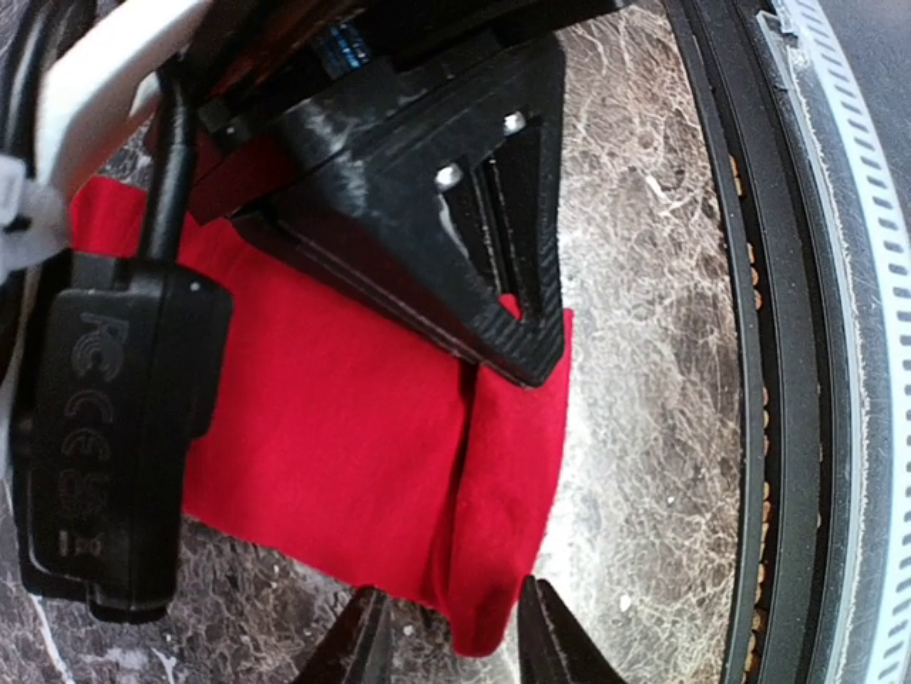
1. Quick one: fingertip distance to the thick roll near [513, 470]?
34 millimeters
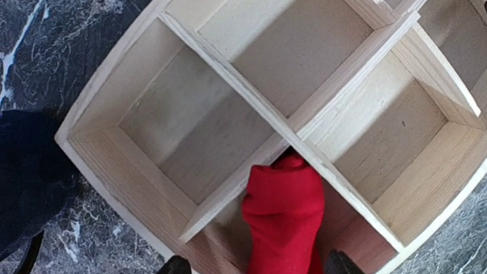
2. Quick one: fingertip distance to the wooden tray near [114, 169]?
83 millimeters
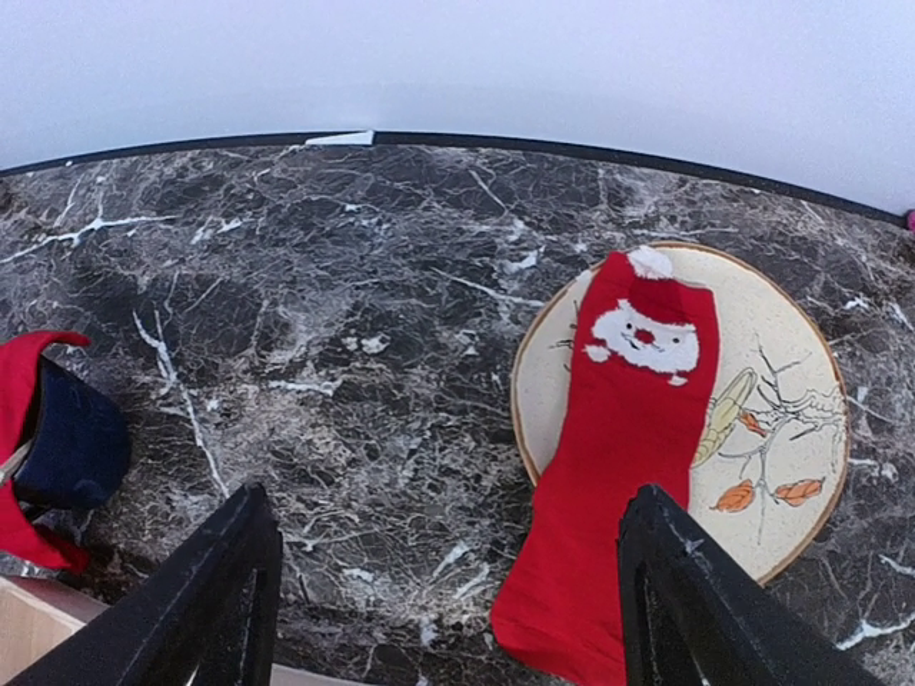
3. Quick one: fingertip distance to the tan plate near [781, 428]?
246 millimeters
